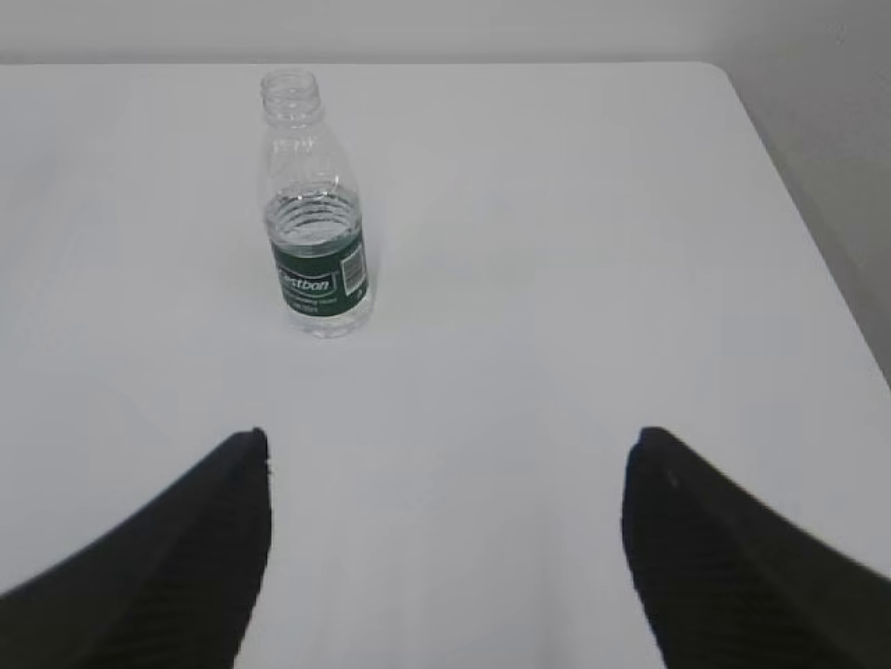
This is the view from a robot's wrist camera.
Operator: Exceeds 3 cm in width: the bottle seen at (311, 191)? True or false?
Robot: true
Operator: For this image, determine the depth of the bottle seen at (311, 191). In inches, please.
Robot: approx. 15.4 in
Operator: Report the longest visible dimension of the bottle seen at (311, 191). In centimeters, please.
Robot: approx. 17.1 cm
